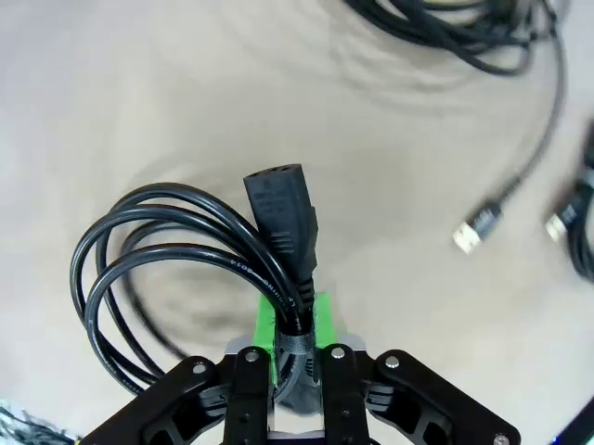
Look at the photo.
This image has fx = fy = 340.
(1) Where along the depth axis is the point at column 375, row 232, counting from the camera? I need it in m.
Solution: 0.184 m
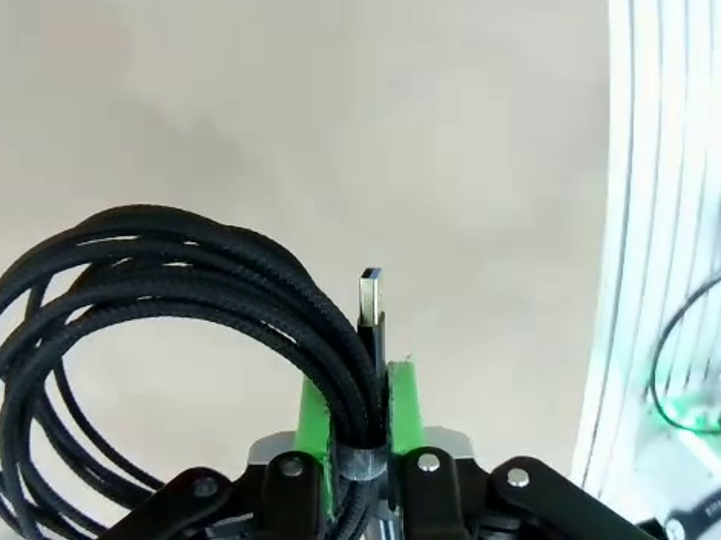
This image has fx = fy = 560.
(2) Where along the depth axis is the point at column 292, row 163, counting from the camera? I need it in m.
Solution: 0.261 m
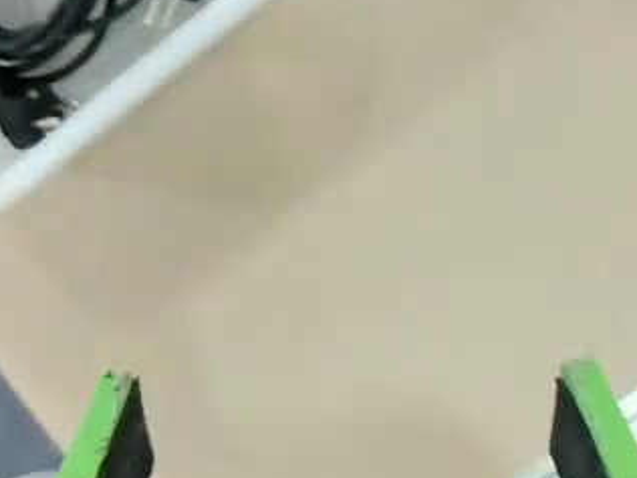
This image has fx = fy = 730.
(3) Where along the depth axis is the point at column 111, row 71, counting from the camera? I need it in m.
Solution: 0.402 m
